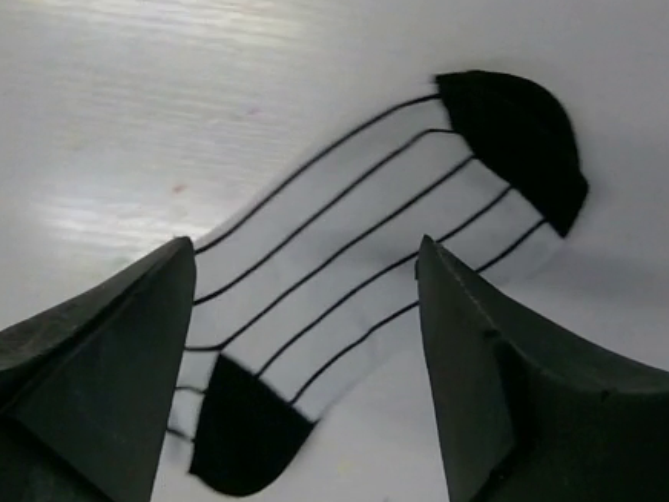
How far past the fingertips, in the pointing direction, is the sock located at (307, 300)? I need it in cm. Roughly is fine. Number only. 3
